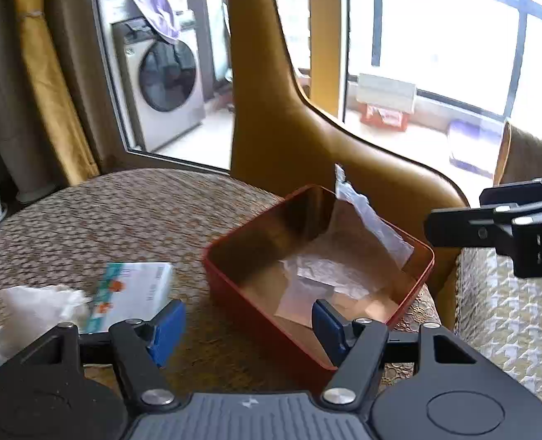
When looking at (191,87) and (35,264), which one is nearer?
(35,264)

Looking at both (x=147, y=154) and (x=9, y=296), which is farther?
(x=147, y=154)

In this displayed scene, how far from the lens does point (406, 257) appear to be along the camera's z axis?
30.5 cm

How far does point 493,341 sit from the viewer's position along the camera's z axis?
1.066ft

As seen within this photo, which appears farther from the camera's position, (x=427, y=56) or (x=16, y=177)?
(x=427, y=56)

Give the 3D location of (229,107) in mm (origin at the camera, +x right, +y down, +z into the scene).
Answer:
(-315, -874, 2291)

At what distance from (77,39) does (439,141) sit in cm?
222.2

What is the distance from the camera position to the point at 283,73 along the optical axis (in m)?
0.649

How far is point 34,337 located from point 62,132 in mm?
1351

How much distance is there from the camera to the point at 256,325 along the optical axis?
0.262m

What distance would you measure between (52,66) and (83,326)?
1373 millimetres

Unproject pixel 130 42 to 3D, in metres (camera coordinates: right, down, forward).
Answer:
(-0.705, -0.928, 1.289)

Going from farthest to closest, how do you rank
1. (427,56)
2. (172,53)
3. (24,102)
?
(427,56) > (172,53) > (24,102)

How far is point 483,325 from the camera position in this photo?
0.360 metres

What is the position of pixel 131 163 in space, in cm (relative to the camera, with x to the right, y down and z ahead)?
(-70.8, -29.4, 145.6)

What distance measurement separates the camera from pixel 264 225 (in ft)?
1.151

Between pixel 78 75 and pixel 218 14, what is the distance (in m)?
1.288

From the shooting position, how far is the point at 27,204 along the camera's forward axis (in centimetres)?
132.2

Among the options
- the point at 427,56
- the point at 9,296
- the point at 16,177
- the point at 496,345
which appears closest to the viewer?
the point at 9,296

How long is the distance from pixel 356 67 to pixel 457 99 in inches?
31.87

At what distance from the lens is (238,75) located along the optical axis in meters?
0.675

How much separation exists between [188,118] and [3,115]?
1.167 meters

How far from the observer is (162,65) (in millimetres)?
1551
